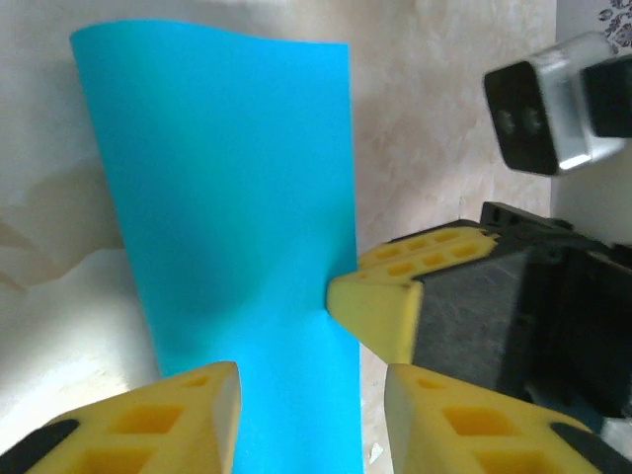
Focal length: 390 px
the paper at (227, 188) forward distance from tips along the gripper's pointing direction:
1.6 in
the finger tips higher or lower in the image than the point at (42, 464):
Higher
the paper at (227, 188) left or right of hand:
Left
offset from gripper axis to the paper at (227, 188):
Left by 1.0 in and up by 1.4 in
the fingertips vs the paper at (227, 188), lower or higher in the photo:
Lower
